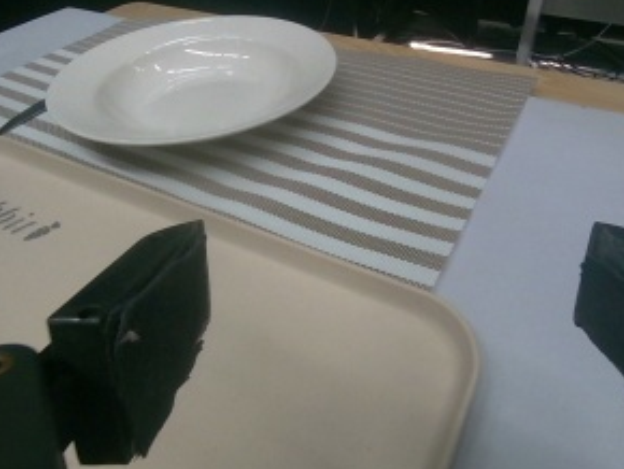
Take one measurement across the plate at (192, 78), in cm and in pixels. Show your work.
Real size ~ 20.5 cm
Opposite edges: (49, 104), (333, 57)
Apparent size = sqrt((333 - 49)**2 + (104 - 57)**2) = 288 px
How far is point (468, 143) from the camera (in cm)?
32.8
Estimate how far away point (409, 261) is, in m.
0.249
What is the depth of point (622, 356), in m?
0.081
